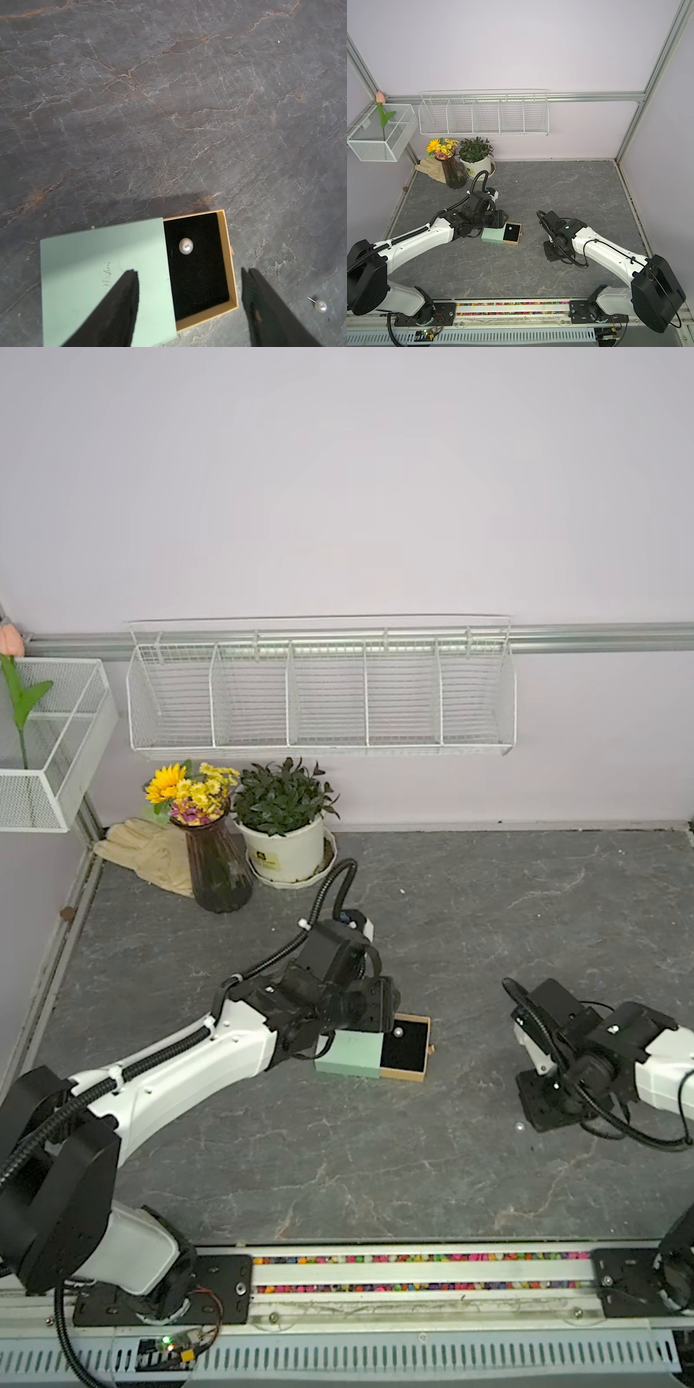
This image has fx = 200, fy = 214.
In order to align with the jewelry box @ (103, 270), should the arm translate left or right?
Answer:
left
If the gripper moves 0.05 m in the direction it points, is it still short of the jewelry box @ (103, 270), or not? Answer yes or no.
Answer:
no
